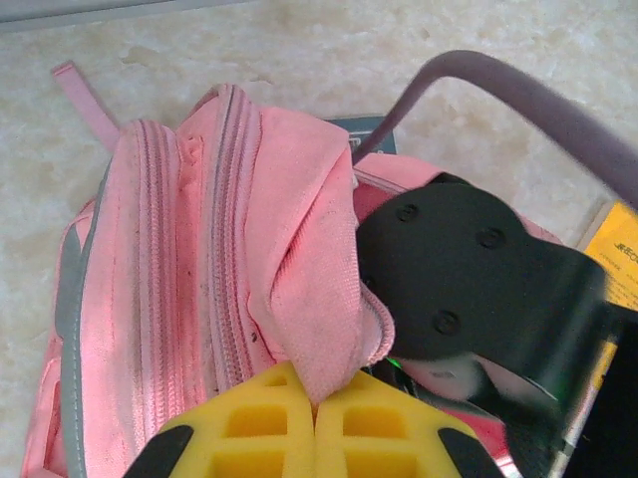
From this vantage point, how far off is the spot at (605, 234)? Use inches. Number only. 18.6
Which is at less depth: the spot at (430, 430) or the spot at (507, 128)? spot at (430, 430)
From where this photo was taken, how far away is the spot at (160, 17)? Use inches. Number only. 19.5
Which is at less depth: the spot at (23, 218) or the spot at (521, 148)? spot at (23, 218)
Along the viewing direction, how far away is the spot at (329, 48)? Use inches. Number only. 20.0
